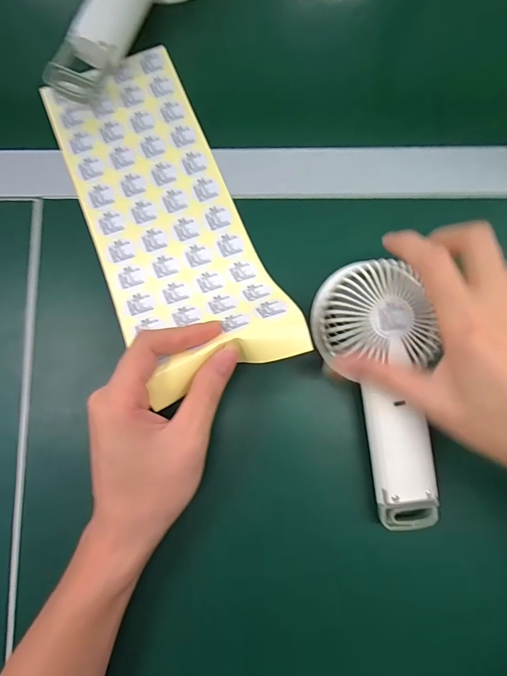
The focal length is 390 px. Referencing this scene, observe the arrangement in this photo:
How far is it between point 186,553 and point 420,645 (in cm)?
18.4

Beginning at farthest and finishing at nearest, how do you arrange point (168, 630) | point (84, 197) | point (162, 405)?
point (84, 197), point (168, 630), point (162, 405)

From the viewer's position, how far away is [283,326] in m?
0.25

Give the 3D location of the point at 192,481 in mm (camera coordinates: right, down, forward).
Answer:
(-37, 86, 232)

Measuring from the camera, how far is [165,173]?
31.2 centimetres

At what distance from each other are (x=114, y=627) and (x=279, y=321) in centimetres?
21.5

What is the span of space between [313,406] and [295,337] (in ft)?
0.33

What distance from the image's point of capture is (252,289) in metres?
0.28

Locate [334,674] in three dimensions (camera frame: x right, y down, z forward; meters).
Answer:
(0.058, 0.239, 0.277)

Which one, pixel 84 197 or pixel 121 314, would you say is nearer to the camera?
pixel 121 314

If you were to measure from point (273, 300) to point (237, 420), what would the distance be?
0.10 m

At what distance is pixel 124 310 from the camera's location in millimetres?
274

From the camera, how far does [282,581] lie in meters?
0.30

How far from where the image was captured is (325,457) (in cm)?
33.1

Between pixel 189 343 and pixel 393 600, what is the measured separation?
25.4 cm

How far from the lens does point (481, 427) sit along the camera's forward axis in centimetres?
20.8

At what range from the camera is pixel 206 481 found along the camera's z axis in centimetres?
29.3

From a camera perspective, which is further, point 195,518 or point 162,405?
point 195,518

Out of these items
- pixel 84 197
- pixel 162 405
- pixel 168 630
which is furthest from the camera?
pixel 84 197

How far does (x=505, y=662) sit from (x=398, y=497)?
0.14m

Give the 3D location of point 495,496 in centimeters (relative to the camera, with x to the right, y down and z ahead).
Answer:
(18.5, 12.1, 29.7)

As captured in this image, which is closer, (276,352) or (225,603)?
(276,352)

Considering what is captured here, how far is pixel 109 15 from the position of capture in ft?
0.99
